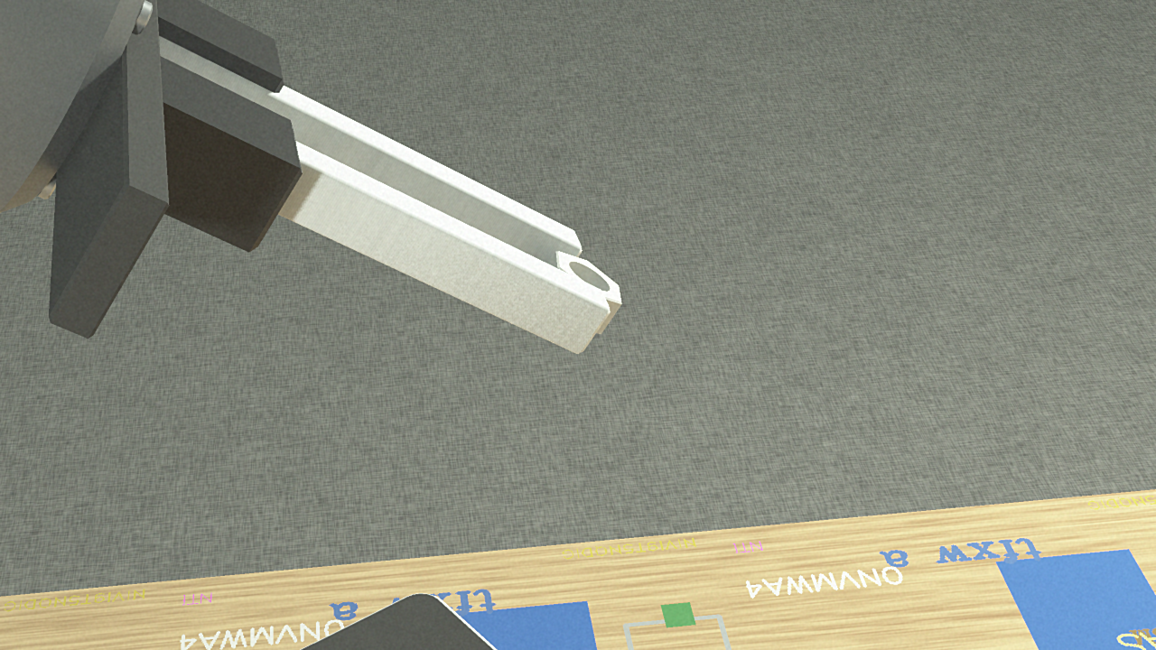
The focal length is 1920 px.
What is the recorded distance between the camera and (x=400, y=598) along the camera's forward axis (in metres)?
0.765

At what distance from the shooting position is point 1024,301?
7.072ft

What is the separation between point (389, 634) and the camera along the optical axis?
73.5cm

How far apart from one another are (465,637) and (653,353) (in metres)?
1.350

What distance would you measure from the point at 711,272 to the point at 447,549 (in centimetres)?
56.6

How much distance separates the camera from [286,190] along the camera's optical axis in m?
0.279

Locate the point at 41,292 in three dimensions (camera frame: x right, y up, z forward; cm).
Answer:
(-61.2, 3.7, 219.2)

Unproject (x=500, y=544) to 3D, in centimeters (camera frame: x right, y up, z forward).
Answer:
(-7.2, -20.6, 180.6)

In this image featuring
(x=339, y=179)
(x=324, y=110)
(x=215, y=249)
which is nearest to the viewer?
(x=339, y=179)

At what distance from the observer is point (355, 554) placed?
70.70 inches

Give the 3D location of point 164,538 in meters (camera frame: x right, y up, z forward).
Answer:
(-0.391, -0.202, 1.819)

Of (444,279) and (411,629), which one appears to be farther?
(411,629)

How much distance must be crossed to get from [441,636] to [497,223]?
17.01 inches

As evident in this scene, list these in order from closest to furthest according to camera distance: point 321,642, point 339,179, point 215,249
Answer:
point 339,179 < point 321,642 < point 215,249

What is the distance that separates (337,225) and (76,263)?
6.4 cm

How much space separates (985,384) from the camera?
2.019 meters

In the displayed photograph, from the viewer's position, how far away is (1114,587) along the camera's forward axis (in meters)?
0.766

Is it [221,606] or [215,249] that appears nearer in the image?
[221,606]

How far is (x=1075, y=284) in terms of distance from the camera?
2183mm

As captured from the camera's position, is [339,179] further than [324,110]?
No

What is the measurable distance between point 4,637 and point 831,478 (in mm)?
1232

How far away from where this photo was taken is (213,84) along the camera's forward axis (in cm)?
28.6

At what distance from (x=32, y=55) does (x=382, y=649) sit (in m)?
0.495
